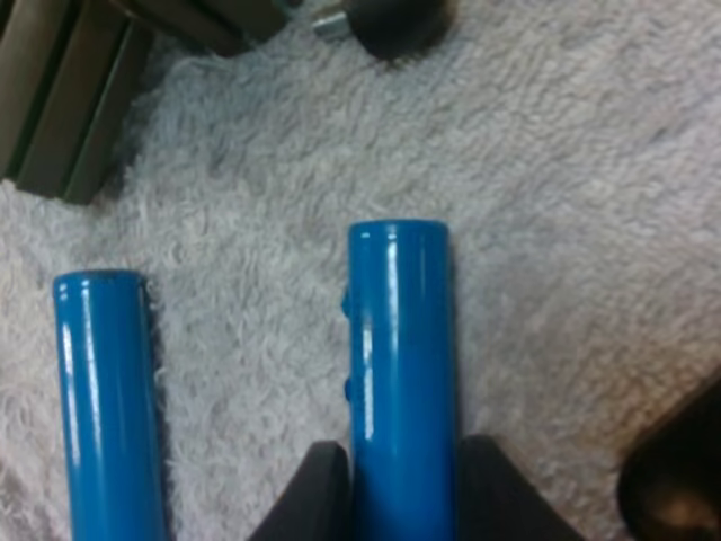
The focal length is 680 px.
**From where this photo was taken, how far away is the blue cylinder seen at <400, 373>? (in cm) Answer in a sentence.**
In camera coordinates, the blue cylinder seen at <400, 373> has a depth of 9.6 centimetres.

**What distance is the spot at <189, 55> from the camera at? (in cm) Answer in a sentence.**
The spot at <189, 55> is at a depth of 15.0 centimetres.

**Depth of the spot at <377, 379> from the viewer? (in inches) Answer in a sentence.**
From the lens, the spot at <377, 379> is about 3.8 inches away.

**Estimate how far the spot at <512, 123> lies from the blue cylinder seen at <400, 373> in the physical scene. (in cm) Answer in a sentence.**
The blue cylinder seen at <400, 373> and the spot at <512, 123> sit about 5.4 centimetres from each other.

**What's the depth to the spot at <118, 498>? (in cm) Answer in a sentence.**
The spot at <118, 498> is at a depth of 13.8 centimetres.

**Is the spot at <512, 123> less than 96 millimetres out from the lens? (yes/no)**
No.

